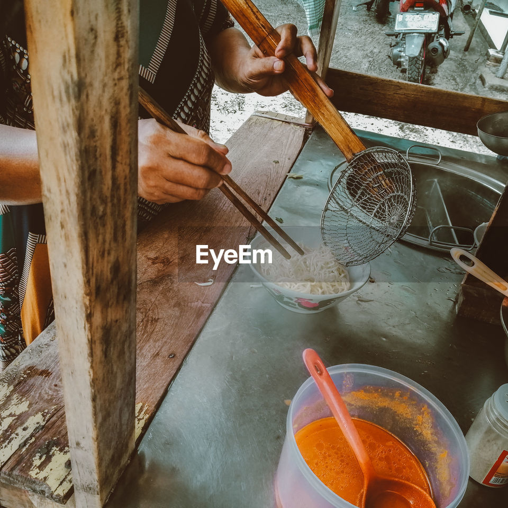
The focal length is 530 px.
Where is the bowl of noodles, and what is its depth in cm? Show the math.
Position in the image: (308, 273)
Edge pixels: (252, 263), (362, 286)
Size in pixels = sqrt((362 - 252)^2 + (286 - 263)^2) = 112 px
True size: about 15.5 cm
Distance = focal length * true size / size in pixels = 530 * 15.5 / 112 = 73.3 cm
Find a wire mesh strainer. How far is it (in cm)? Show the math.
Position in the image: (369, 206)
Edge pixels: (340, 261), (396, 152)
Size in pixels = sqrt((396 - 340)^2 + (261 - 152)^2) = 123 px
True size: about 17.3 cm
Distance = focal length * true size / size in pixels = 530 * 17.3 / 123 = 74.5 cm
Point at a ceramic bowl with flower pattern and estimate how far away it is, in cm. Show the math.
Position in the image: (308, 298)
Edge pixels: (251, 264), (358, 290)
Size in pixels = sqrt((358 - 251)^2 + (290 - 264)^2) = 110 px
True size: about 14.3 cm
Distance = focal length * true size / size in pixels = 530 * 14.3 / 110 = 68.9 cm
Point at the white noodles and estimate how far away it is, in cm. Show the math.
Position in the image: (308, 272)
Edge pixels: (258, 266), (349, 278)
Size in pixels = sqrt((349 - 258)^2 + (278 - 266)^2) = 92 px
True size: about 12.7 cm
Distance = focal length * true size / size in pixels = 530 * 12.7 / 92 = 73.2 cm
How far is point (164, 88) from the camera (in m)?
0.80
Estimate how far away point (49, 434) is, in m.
0.54
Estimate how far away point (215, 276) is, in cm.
76.7
